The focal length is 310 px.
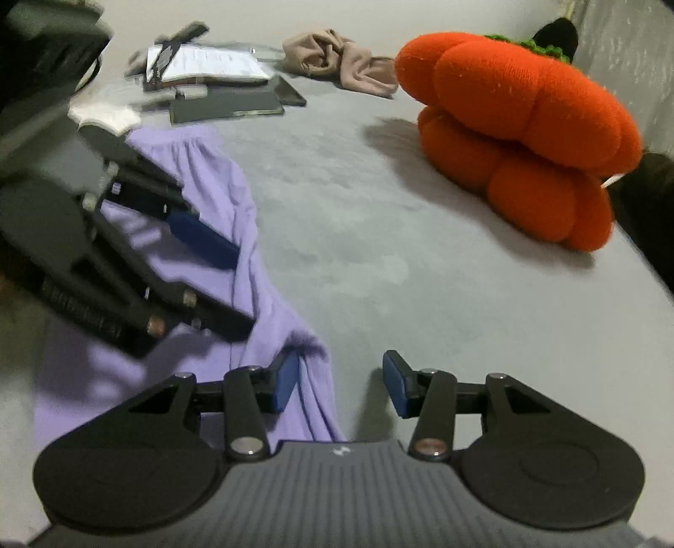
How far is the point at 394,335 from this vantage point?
191 mm

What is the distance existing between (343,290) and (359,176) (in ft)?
0.56

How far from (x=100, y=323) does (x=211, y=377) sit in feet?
0.22

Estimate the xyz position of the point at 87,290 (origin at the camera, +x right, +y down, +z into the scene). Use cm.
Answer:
(-8.3, 0.4, 7.8)

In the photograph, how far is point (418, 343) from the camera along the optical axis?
0.19 m

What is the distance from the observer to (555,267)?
1.030 feet

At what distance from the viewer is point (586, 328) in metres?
0.25

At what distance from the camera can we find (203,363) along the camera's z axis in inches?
5.62

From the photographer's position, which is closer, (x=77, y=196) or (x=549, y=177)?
(x=77, y=196)

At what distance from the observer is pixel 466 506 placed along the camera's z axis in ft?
0.12

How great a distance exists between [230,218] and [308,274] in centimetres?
7.2

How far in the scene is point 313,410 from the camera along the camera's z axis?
0.14 meters

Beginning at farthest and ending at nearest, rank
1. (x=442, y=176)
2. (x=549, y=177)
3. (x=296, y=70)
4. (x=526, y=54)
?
(x=296, y=70)
(x=442, y=176)
(x=549, y=177)
(x=526, y=54)

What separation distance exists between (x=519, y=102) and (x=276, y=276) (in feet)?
0.95

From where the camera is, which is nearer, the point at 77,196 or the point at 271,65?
the point at 77,196

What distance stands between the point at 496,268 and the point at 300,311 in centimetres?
19.6

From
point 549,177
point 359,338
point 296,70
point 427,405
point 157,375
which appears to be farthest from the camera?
point 296,70

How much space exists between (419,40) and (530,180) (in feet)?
0.77

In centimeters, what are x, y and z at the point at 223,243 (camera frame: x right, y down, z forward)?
(-7.3, -2.3, 18.6)

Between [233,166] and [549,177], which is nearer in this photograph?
[233,166]

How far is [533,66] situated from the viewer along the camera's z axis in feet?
0.75

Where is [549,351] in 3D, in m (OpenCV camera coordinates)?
(0.176, 0.061, 0.213)

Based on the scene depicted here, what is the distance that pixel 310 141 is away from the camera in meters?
0.36
